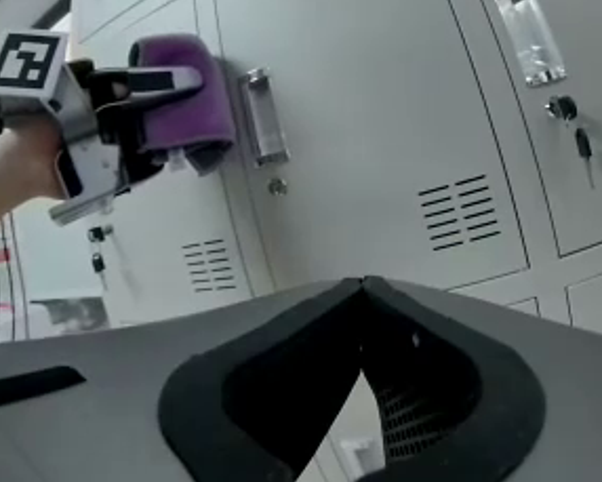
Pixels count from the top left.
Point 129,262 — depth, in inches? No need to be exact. 18 inches
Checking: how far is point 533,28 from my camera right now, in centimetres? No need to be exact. 20 centimetres
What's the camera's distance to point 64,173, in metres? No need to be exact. 0.23 metres
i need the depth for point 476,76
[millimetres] 233 millimetres
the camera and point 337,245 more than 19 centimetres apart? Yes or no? Yes
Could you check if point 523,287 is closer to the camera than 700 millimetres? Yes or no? Yes
